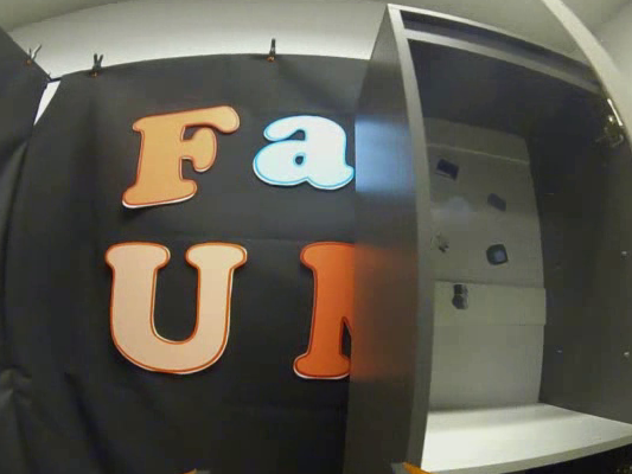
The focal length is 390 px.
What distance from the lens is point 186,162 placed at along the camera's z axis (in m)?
0.863

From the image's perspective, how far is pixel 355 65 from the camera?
103.1 cm

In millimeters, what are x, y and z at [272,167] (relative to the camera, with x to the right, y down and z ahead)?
(-100, -188, 878)

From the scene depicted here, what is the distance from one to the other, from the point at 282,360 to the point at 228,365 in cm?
11.5

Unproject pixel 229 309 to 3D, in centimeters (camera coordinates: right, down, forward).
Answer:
(-17.9, 16.8, 75.4)

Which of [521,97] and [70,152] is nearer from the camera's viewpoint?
[521,97]

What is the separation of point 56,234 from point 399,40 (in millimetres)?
838

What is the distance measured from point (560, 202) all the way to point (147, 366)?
91.8 centimetres

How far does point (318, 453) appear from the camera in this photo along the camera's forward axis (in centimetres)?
67.1

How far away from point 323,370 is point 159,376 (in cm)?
35.0

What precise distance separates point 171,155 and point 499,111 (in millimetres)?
733

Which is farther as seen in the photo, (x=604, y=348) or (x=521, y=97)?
(x=521, y=97)

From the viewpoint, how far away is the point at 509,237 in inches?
26.57

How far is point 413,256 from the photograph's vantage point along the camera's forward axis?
337 mm

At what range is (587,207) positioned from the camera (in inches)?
21.10

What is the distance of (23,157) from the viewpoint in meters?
0.792

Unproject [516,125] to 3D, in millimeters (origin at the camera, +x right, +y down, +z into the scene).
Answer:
(414, -283, 689)

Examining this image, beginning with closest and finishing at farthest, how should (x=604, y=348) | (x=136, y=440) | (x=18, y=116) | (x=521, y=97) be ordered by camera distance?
(x=604, y=348), (x=521, y=97), (x=136, y=440), (x=18, y=116)

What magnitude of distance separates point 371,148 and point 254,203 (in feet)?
1.168

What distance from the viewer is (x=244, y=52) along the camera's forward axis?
1007mm

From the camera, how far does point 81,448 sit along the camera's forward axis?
2.029 ft

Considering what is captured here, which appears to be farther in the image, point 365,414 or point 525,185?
point 525,185

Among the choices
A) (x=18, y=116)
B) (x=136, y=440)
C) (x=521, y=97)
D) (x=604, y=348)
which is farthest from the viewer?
(x=18, y=116)
